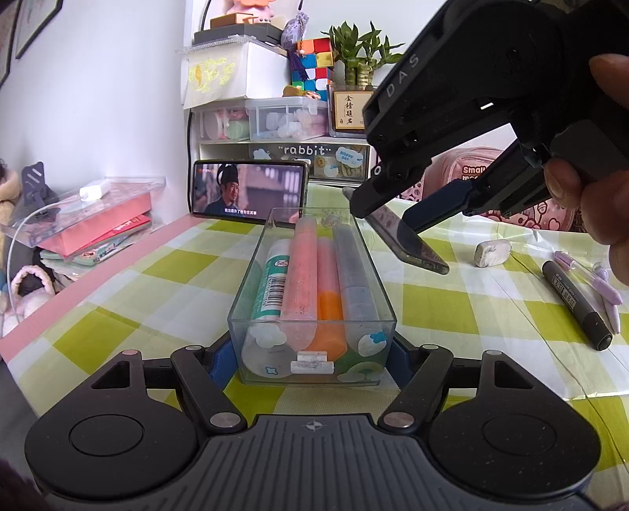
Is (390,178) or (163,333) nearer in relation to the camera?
(390,178)

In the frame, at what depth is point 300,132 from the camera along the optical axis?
0.311m

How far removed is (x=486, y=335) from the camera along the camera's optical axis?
16.7 cm

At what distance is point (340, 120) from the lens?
365 millimetres

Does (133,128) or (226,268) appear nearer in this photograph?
(226,268)

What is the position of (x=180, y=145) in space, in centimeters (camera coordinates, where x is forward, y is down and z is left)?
(48.6, -22.9, 25.4)

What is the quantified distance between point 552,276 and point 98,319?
0.393 m

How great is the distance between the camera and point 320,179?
32.5cm

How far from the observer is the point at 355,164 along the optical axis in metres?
0.306

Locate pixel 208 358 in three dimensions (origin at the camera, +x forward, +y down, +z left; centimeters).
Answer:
(9.8, 3.4, 3.8)

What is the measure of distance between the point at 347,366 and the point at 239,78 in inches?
11.58

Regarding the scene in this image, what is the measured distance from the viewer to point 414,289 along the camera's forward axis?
218 millimetres

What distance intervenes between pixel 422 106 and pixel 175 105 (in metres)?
0.539

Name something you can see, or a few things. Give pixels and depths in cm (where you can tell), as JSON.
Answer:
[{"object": "black marker", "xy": [576, 305]}, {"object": "white eraser", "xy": [492, 252], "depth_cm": 24.4}, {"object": "clear plastic box", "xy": [311, 315]}, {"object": "phone", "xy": [250, 193], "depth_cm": 33.2}, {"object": "lilac pen", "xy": [590, 275]}]

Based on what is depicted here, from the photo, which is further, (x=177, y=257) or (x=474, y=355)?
(x=177, y=257)

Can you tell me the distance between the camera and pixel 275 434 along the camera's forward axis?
0.183 ft

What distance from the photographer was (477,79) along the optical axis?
68 mm

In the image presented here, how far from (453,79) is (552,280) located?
0.244 meters
